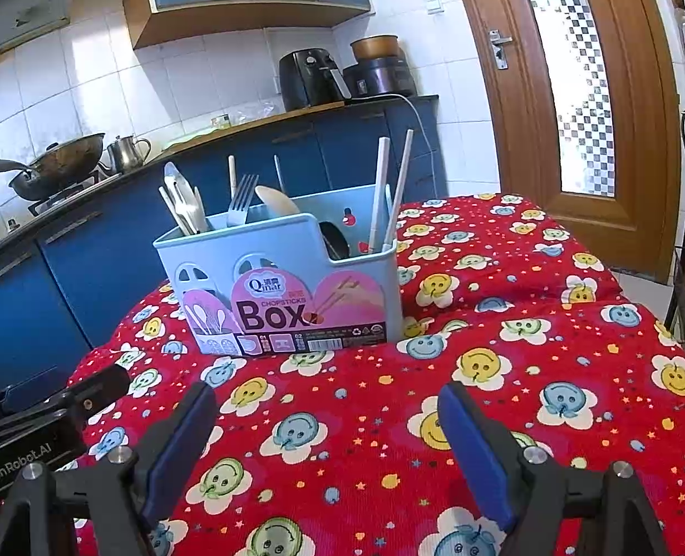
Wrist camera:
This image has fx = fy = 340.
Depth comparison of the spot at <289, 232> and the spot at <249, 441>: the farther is the spot at <289, 232>.
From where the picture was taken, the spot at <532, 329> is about twenty-one centimetres away.
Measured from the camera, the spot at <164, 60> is one hundred three centimetres away.
